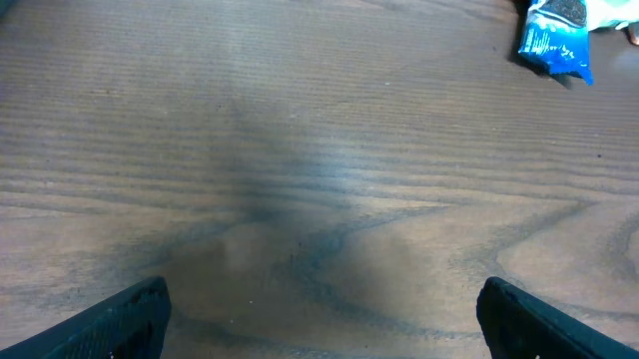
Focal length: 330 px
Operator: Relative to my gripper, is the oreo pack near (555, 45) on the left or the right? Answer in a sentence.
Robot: I'd say right.
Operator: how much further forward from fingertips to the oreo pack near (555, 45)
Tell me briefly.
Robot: Still 21.7 cm.
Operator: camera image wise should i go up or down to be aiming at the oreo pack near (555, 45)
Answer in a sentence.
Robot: That's a move up.
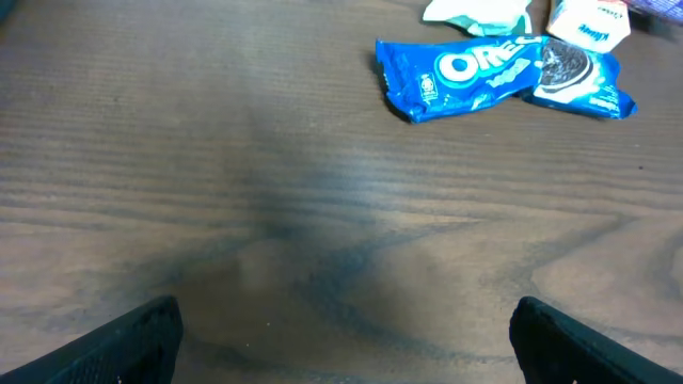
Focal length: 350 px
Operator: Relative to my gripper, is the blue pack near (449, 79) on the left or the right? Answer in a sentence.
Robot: I'd say right.
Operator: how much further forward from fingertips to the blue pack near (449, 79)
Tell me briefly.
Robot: Still 15.4 cm.
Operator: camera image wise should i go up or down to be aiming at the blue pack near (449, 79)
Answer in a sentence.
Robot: That's a move up.
